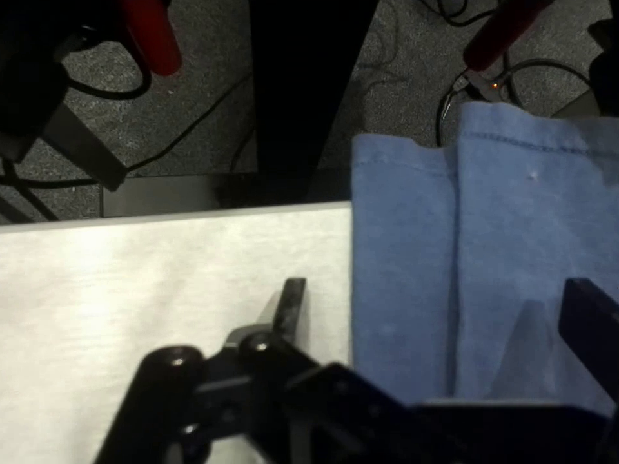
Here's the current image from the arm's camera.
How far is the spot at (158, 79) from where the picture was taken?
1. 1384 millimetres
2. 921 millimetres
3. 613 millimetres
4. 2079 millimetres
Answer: 2
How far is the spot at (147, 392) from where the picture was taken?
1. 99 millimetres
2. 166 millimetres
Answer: 1
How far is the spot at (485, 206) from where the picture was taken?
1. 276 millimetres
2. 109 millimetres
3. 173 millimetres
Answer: 3
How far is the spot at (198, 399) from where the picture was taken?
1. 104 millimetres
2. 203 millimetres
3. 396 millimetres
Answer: 1
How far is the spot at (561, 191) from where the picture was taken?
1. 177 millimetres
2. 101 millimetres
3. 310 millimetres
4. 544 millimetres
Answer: 1
